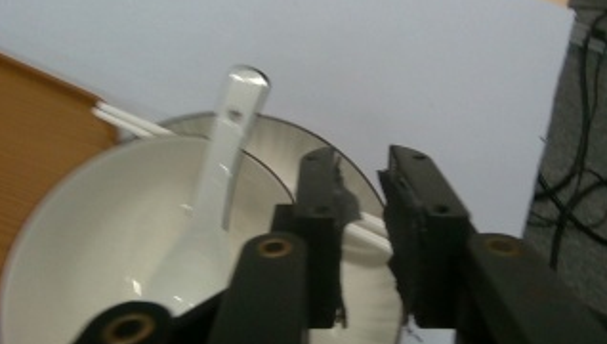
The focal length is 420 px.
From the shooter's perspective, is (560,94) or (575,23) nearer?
(560,94)

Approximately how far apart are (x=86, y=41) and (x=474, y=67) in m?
0.27

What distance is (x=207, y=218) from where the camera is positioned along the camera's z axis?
0.596ft

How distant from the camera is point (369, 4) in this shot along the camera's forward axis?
0.31 metres

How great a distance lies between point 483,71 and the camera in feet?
0.93

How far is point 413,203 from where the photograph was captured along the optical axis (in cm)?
8.2

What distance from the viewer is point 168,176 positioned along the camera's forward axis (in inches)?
7.69

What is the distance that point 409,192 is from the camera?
8.6 cm

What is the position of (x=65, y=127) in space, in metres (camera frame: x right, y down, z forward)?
(-0.146, -0.028, 0.263)

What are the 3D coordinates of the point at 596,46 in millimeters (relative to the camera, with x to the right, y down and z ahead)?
(823, -351, 1099)

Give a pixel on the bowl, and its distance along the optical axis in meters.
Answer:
(86, 236), 0.185 meters

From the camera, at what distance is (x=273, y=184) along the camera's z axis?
0.571ft

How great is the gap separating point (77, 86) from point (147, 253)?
12.9cm

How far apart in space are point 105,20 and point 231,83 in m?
0.19

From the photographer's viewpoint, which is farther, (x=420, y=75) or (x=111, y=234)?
(x=420, y=75)

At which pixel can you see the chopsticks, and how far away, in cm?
(119, 119), 25.3 cm

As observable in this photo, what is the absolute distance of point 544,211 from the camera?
3.029ft

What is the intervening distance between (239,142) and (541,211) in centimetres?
95.1

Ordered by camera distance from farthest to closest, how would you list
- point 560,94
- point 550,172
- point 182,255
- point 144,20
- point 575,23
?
1. point 575,23
2. point 560,94
3. point 550,172
4. point 144,20
5. point 182,255
